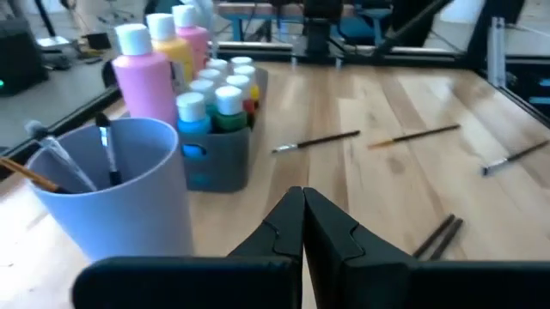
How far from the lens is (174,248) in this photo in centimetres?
18.0

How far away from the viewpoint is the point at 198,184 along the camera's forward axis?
12.04 inches

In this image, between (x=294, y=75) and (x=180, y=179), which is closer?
(x=180, y=179)

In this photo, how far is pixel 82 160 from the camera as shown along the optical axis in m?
0.174

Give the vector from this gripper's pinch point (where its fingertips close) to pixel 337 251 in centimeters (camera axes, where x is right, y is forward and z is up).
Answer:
(0.3, -4.8, -0.2)

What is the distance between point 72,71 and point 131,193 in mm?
4284

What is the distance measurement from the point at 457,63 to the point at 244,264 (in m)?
0.788

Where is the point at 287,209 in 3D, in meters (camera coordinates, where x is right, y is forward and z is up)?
(0.003, 0.083, -0.016)

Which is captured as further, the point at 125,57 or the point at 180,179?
the point at 125,57

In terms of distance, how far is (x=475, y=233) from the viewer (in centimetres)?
26.4

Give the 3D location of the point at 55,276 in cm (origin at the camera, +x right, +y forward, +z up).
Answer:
(-18.6, 23.2, -10.1)

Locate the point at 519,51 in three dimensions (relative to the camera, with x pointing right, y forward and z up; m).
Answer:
(0.598, 0.678, 0.261)

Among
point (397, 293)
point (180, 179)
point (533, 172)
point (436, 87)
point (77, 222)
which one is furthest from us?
point (436, 87)

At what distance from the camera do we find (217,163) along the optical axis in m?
0.284

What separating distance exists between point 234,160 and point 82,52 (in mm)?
4544

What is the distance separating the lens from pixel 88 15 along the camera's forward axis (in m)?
4.724

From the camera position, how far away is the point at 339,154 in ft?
1.229

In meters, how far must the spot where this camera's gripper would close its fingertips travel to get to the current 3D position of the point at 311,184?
0.218

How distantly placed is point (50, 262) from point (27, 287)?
0.90 inches

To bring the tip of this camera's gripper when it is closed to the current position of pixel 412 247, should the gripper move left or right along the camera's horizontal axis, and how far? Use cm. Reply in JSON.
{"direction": "right", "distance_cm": 11.5}

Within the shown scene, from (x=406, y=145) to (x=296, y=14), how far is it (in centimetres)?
142.0

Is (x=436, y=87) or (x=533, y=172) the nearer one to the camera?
(x=533, y=172)

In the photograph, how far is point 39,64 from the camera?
3.126m

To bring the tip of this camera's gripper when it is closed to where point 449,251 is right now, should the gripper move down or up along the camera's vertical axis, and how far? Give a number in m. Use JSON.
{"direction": "down", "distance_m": 0.067}

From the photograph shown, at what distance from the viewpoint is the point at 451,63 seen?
0.656 metres

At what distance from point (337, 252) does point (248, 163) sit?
256 millimetres

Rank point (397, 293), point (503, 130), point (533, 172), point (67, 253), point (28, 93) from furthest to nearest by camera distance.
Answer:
point (28, 93) > point (503, 130) > point (533, 172) > point (67, 253) > point (397, 293)
